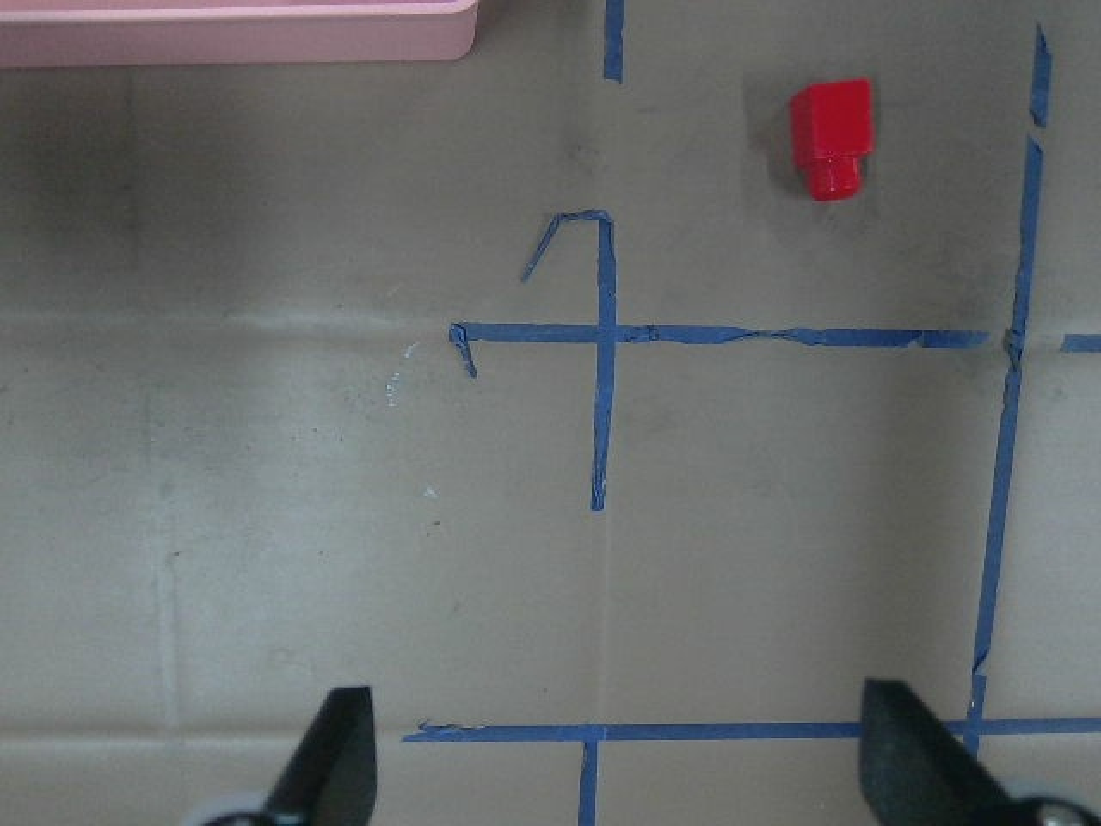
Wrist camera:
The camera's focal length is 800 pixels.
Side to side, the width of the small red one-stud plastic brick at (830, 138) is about 4.1 cm.
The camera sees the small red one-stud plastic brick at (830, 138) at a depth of 40.6 cm.
